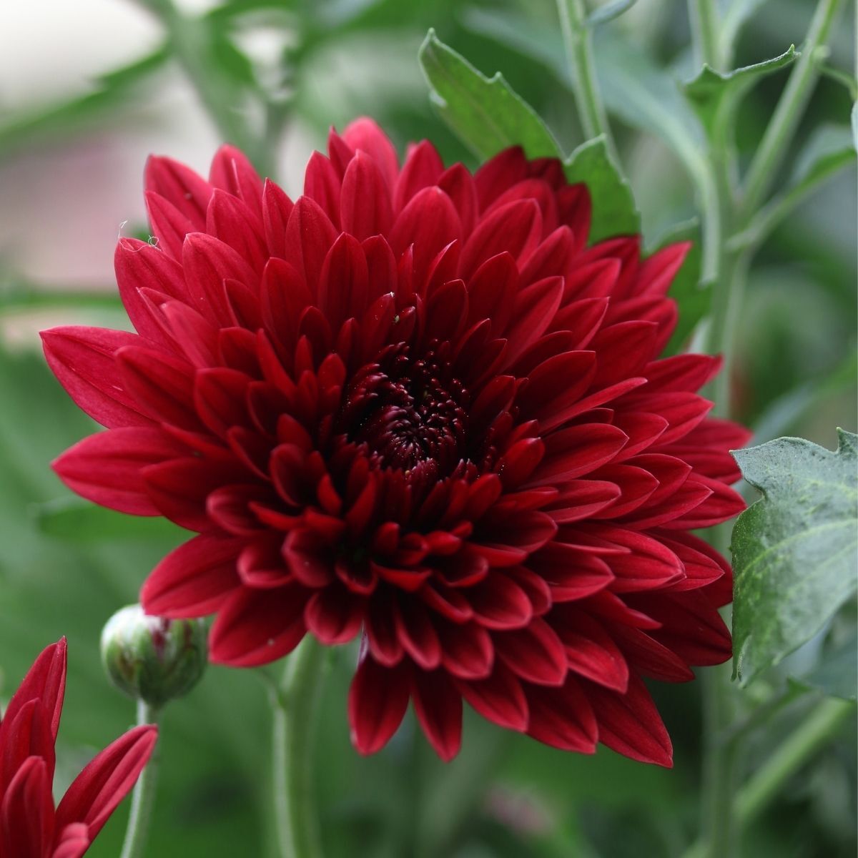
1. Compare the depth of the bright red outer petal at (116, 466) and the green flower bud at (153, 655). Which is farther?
the green flower bud
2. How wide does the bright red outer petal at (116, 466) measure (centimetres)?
0.7 cm
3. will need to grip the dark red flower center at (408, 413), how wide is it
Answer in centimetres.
1.4 cm
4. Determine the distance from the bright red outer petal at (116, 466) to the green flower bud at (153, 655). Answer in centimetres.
3.0 cm
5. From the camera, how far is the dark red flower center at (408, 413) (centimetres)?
16.5 cm
